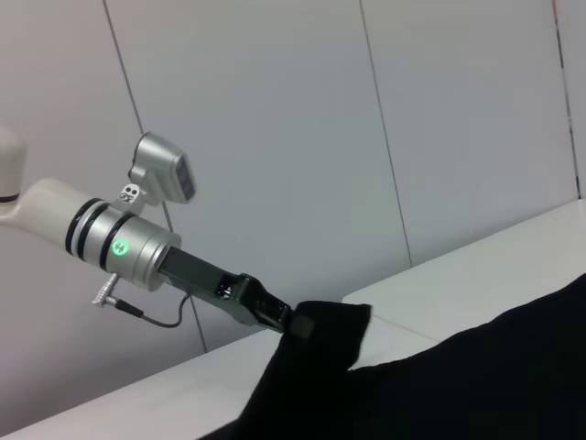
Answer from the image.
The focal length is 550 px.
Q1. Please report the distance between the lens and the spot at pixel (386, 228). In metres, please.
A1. 0.963 m.

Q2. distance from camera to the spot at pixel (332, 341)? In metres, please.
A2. 0.540 m.

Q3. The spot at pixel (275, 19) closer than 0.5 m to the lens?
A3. No.

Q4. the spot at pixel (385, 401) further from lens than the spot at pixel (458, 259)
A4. No.

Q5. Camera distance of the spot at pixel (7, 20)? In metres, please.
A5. 0.718 m.

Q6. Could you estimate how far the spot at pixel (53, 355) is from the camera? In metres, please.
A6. 0.783 m.

